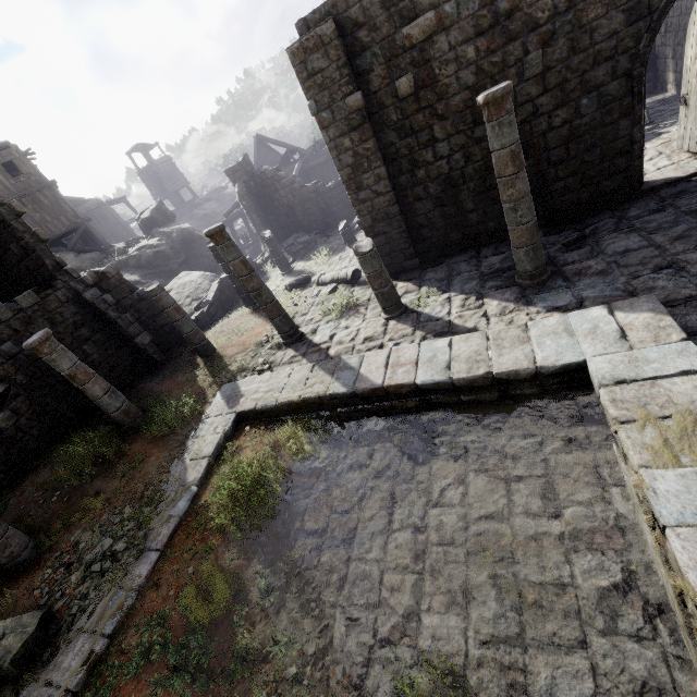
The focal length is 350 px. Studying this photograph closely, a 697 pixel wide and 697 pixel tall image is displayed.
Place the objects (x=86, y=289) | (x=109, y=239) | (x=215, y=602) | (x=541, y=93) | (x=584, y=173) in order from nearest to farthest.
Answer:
(x=215, y=602) → (x=541, y=93) → (x=584, y=173) → (x=86, y=289) → (x=109, y=239)

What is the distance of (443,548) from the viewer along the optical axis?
186 inches

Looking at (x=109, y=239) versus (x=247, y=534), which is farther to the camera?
(x=109, y=239)

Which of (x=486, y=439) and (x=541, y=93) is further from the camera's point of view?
(x=541, y=93)

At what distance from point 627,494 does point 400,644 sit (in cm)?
327

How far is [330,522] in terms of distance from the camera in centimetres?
581

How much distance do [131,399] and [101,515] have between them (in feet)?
14.7

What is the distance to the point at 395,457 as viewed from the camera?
20.4 feet

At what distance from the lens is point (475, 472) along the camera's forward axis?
5359 mm

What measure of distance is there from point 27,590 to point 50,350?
4.94m

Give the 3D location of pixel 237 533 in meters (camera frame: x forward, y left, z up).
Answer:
(6.30, 2.00, -3.34)

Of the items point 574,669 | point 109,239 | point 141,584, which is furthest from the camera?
point 109,239

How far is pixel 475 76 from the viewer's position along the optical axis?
820 cm

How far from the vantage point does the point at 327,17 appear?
8.07 m

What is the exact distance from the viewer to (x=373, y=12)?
7.88 metres

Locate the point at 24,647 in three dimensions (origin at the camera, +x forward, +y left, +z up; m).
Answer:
(5.50, 5.11, -4.72)

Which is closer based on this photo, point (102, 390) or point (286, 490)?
point (286, 490)

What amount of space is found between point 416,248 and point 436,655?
10002mm

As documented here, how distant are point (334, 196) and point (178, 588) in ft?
63.9

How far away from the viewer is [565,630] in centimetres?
359

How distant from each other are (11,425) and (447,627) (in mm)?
11449

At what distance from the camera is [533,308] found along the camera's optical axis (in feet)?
23.9

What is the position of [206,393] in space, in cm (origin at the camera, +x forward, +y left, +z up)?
(1024, 418, -133)
